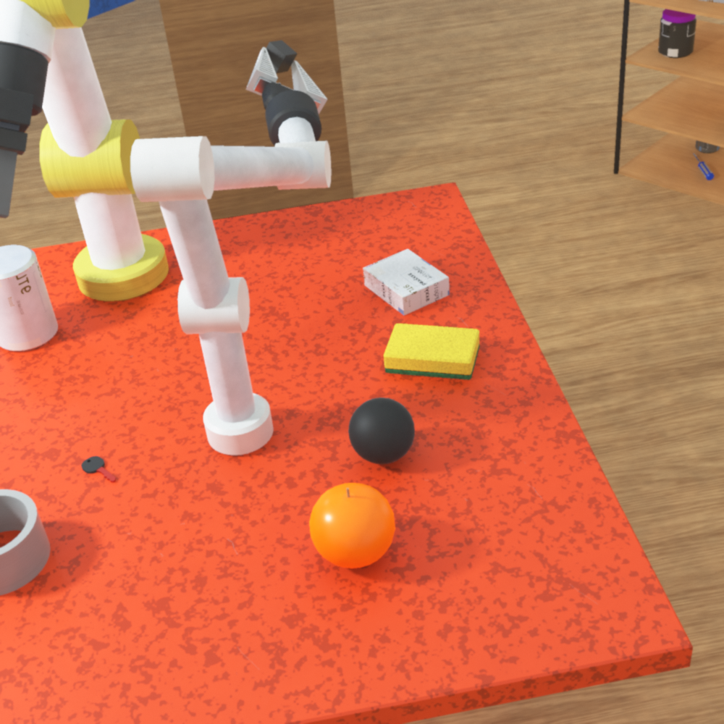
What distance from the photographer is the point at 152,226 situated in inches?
109.07

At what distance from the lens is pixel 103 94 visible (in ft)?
11.475

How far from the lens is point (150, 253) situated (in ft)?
4.556

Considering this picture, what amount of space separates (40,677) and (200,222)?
412mm

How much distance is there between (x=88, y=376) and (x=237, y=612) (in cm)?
41.5

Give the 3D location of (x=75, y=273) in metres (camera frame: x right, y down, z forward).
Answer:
(-0.366, -0.113, 1.374)

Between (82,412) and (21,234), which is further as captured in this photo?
(21,234)

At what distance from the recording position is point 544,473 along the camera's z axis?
3.462 feet

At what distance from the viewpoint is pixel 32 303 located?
4.158 feet

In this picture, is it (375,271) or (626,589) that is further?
(375,271)

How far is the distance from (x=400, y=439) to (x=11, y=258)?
533 mm

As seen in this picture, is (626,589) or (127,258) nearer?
(626,589)

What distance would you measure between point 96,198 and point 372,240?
363 millimetres

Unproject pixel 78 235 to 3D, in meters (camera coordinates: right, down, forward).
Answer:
(-0.730, -0.325, 2.767)

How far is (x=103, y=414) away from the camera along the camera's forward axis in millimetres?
1189

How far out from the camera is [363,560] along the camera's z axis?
94.9 centimetres

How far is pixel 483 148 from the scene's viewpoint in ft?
9.708

